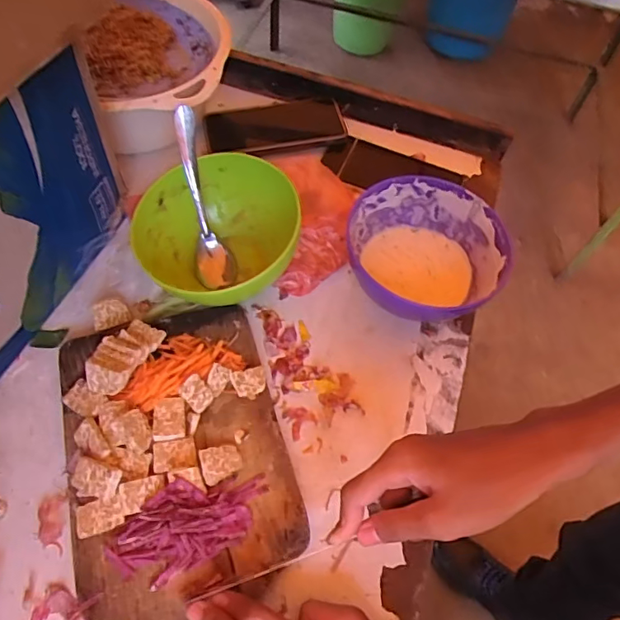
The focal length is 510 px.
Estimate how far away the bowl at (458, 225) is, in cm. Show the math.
Edge pixels: (347, 246), (511, 246)
Real span across the view ≈ 16.2 cm
Span in pixels = 511 − 347 = 164 px
Depth = focal length × real span ÷ span in pixels = 510 × 16.2 ÷ 164 = 50.4 cm
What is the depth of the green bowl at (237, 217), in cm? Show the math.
Edge pixels: (130, 228), (300, 228)
Real span across the view ≈ 16.2 cm
Span in pixels = 300 − 130 = 170 px
Depth = focal length × real span ÷ span in pixels = 510 × 16.2 ÷ 170 = 48.6 cm
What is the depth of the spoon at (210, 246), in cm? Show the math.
Edge pixels: (191, 108), (219, 289)
Real span across the view ≈ 18.0 cm
Span in pixels = √((219 − 191)² + (289 − 108)²) = 183 px
Depth = focal length × real span ÷ span in pixels = 510 × 18.0 ÷ 183 = 50.2 cm
